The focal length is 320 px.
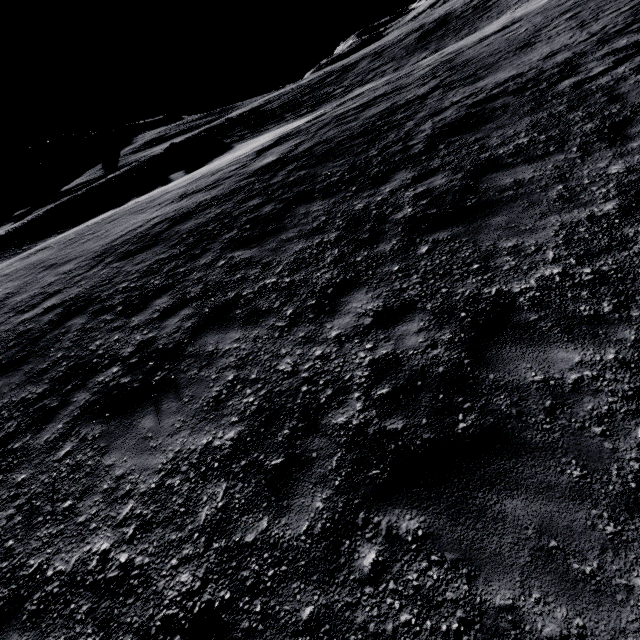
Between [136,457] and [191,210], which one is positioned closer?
[136,457]

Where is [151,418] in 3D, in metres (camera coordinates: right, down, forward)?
(-2.22, 1.30, 4.21)

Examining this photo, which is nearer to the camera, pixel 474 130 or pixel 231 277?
pixel 231 277

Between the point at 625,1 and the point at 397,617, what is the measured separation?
1760 centimetres

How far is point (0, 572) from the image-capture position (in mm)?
3277

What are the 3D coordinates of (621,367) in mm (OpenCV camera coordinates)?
(2771, 437, 2941)

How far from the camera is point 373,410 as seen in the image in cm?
335

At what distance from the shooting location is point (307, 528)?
276 centimetres

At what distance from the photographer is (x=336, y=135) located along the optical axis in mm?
11281

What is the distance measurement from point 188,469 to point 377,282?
345 cm

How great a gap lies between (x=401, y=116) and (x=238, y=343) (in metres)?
9.76

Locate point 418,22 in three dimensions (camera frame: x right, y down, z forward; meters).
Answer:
(12.15, -36.69, 39.47)

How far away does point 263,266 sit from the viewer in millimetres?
6207

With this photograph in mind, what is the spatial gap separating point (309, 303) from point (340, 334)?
3.02 feet

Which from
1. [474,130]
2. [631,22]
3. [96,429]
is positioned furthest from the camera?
[631,22]

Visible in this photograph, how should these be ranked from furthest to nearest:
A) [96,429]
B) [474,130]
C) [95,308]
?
[474,130] → [95,308] → [96,429]

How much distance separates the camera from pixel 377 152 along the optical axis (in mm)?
8734

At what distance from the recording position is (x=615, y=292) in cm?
350

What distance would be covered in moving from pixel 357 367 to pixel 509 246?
9.29 ft

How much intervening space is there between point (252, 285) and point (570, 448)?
4890mm

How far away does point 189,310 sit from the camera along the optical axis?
231 inches

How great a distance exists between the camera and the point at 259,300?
17.8ft

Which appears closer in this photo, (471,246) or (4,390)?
(471,246)
